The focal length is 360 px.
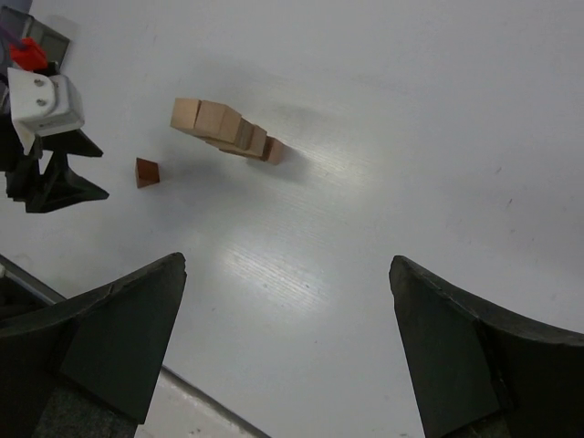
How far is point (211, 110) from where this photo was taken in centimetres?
34.1

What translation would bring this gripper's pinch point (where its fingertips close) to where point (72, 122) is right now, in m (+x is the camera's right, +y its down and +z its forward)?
(-0.191, -0.100, 0.159)

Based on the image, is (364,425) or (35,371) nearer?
(35,371)

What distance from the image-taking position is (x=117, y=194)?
547 mm

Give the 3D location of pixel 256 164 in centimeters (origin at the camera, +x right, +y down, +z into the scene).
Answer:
(-5.6, -6.9, 47.0)

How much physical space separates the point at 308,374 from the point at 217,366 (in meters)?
0.128

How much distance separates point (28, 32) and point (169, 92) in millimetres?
248

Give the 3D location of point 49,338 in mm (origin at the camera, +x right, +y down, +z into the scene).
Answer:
(-49, 24, 70)

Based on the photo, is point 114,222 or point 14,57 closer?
point 14,57

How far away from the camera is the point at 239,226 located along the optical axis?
475 millimetres

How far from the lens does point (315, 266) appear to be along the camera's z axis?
0.438m

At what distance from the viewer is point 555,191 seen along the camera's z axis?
1.172 feet

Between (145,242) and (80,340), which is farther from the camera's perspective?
(145,242)

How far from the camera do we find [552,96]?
1.184 ft

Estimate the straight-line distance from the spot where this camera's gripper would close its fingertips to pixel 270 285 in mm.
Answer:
316

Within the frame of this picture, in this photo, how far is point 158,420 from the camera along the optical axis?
0.498 metres

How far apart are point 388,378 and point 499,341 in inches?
14.90

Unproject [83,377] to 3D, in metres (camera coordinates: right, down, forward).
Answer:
(-0.049, 0.036, 0.081)

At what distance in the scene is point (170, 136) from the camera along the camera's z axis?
0.518 meters

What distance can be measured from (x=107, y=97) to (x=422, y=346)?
2.007 ft

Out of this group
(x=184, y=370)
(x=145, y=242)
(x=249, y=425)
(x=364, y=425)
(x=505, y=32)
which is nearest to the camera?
(x=505, y=32)

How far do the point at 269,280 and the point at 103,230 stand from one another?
289 millimetres

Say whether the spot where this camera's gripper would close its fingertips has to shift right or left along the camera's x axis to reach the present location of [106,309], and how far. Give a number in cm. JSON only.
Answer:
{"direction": "left", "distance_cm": 4.3}

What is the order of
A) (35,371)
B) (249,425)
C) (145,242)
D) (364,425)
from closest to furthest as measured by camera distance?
(35,371) < (364,425) < (249,425) < (145,242)

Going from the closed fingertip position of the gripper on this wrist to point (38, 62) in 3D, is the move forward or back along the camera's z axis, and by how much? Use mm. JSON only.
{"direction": "forward", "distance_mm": 141}

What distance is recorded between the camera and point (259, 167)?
0.468m

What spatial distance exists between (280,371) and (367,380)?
108 millimetres
